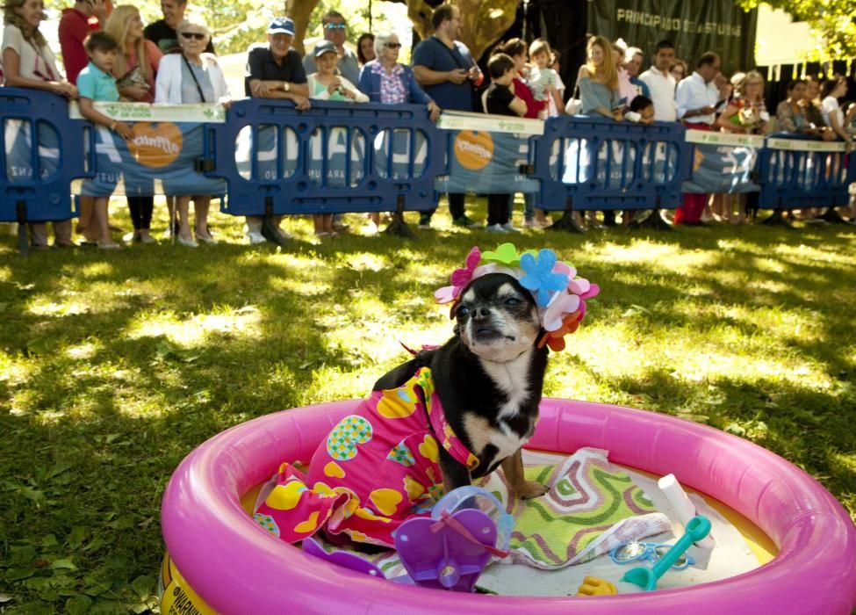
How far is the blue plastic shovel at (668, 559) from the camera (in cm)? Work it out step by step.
Edge pixels: (634, 586), (711, 523)
Real size: about 30.1 cm
Size in pixels = sqrt((711 - 634)^2 + (586 - 523)^2) = 99 px
Focal length: about 850 px
Distance from the camera = focal length * real size / size in pixels = 850 * 30.1 / 99 = 258.4 cm
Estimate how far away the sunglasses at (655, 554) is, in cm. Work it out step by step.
Edge pixels: (608, 554), (694, 561)
Real size: about 30.0 cm
Size in pixels = sqrt((694 - 608)^2 + (561 - 554)^2) = 86 px
Distance from the camera = focal length * real size / size in pixels = 850 * 30.0 / 86 = 296.5 cm
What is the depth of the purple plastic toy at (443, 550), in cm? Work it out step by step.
Edge pixels: (396, 551), (504, 551)
Real size: about 31.3 cm
Size in pixels = 504 - 396 = 108 px
Distance from the camera = focal length * real size / size in pixels = 850 * 31.3 / 108 = 246.3 cm
